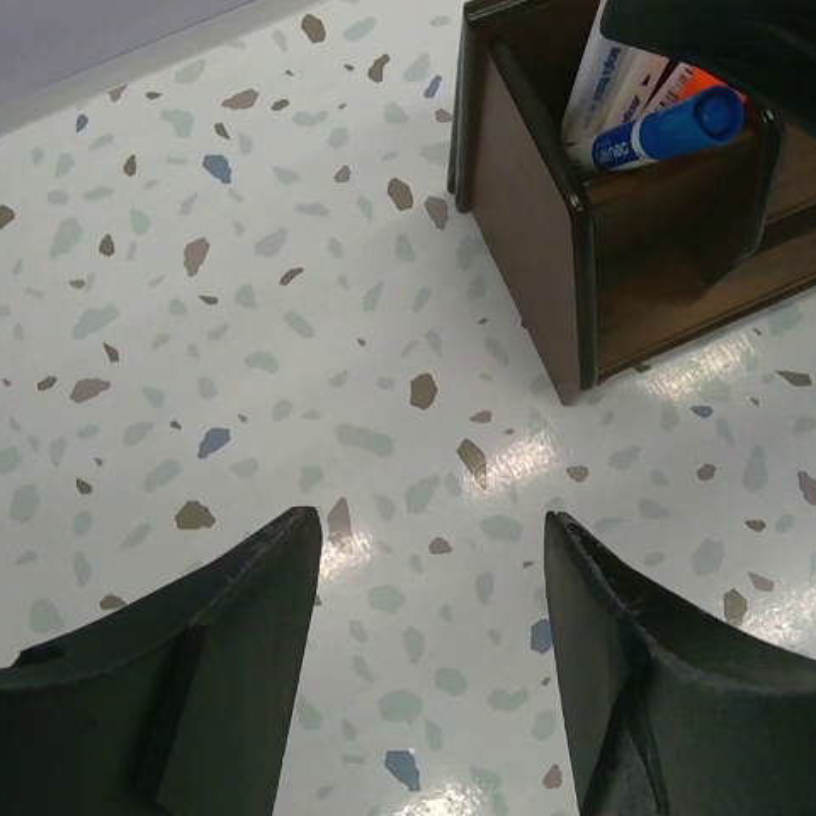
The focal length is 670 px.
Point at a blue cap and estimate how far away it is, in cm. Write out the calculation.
Position in the image: (702, 123)
Opposite edges: (639, 142), (744, 107)
Apparent size = sqrt((744 - 639)**2 + (142 - 107)**2) = 111 px
True size ~ 3.3 cm
Distance = focal length * true size / apparent size = 670 * 3.3 / 111 = 19.9 cm
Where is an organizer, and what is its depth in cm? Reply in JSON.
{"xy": [623, 264], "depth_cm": 30.8}
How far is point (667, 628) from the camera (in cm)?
8.2
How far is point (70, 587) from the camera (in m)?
0.32
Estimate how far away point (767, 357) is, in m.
0.35
